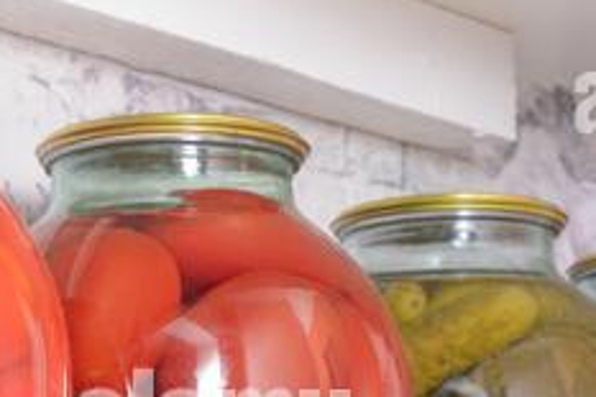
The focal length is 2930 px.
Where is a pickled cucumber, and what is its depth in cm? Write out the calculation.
Position in the image: (466, 331)
Opposite edges: (413, 364), (530, 295)
Apparent size = sqrt((530 - 413)**2 + (364 - 295)**2) = 136 px
Physical size ~ 4.6 cm
Distance = focal length * physical size / apparent size = 2930 * 4.6 / 136 = 99.1 cm
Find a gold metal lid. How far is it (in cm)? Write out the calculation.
Position in the image: (172, 134)
Opposite edges: (39, 147), (295, 131)
Apparent size = sqrt((295 - 39)**2 + (147 - 131)**2) = 256 px
Physical size ~ 8.1 cm
Distance = focal length * physical size / apparent size = 2930 * 8.1 / 256 = 92.7 cm
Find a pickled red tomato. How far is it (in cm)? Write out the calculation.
Position in the image: (241, 239)
Opposite edges: (144, 224), (341, 257)
Apparent size = sqrt((341 - 144)**2 + (257 - 224)**2) = 200 px
Physical size ~ 6.3 cm
Distance = focal length * physical size / apparent size = 2930 * 6.3 / 200 = 92.3 cm
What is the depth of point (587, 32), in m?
1.23
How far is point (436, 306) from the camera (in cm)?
100.9
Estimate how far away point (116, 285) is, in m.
0.90
